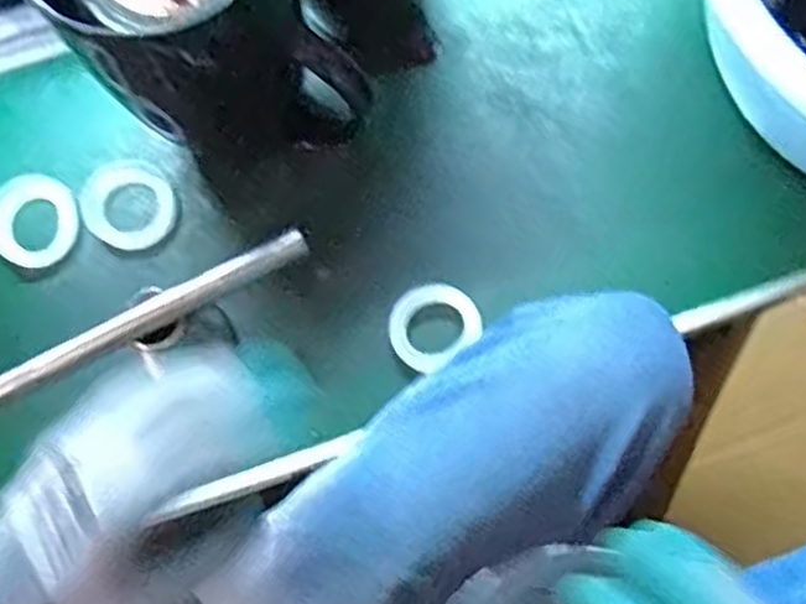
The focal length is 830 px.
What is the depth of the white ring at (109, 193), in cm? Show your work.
Edge pixels: (79, 207), (178, 207)
True size: about 6.7 cm
Size in pixels = 178 - 79 = 99 px
Distance = focal length * true size / size in pixels = 830 * 6.7 / 99 = 56.2 cm
